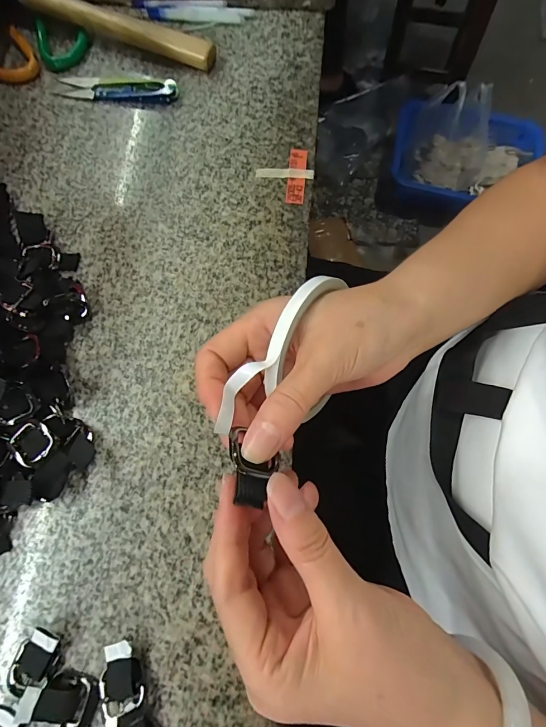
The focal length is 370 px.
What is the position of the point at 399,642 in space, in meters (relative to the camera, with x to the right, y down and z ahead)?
(0.052, 0.114, 0.153)

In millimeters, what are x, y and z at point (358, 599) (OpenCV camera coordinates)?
(35, 96, 152)

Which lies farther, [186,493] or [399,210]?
[399,210]

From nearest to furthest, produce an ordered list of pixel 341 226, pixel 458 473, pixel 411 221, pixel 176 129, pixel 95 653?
pixel 95 653 → pixel 458 473 → pixel 176 129 → pixel 341 226 → pixel 411 221

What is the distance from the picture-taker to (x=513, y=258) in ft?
0.87

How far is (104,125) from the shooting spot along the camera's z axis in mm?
350

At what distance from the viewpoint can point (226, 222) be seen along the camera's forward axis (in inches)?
12.40

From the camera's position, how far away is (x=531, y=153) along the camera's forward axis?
1.16 metres

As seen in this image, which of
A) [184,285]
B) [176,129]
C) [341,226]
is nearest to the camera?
[184,285]

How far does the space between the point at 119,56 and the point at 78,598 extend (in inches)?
18.93

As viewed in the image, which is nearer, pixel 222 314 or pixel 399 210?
pixel 222 314

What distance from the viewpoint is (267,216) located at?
1.040ft

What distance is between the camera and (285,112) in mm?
350

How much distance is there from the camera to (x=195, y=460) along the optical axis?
257mm

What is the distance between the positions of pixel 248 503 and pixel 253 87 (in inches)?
15.04

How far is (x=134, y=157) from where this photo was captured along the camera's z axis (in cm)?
33.7

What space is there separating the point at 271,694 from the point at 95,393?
0.688ft

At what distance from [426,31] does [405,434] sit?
1503mm

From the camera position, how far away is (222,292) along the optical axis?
0.30 metres

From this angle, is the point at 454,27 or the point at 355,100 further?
the point at 454,27

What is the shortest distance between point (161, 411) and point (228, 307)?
0.305 feet

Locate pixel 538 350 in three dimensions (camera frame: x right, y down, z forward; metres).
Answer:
(0.173, -0.009, 0.244)

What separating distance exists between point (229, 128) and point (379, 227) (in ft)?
3.10
